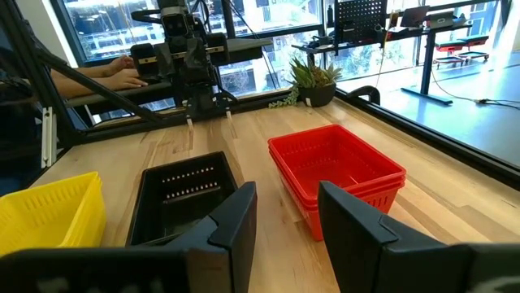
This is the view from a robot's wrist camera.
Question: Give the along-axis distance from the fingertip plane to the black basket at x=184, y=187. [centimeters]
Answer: 24.3 cm.

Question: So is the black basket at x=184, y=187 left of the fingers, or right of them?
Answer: Left.

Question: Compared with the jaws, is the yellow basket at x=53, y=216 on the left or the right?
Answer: Left.

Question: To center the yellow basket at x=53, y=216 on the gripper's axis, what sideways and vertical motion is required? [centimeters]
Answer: 30.2 cm to the left, 16.0 cm down.

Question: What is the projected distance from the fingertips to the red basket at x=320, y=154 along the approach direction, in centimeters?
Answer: 29.1 cm.

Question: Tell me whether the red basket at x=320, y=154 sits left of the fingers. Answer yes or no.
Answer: No.

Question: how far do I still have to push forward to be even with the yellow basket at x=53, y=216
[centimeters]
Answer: 20.8 cm.

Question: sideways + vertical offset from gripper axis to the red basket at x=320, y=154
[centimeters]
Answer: 7.9 cm to the right, 10.1 cm down.

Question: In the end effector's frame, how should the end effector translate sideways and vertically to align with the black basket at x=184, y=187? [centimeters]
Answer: 12.6 cm to the left, 13.5 cm down.

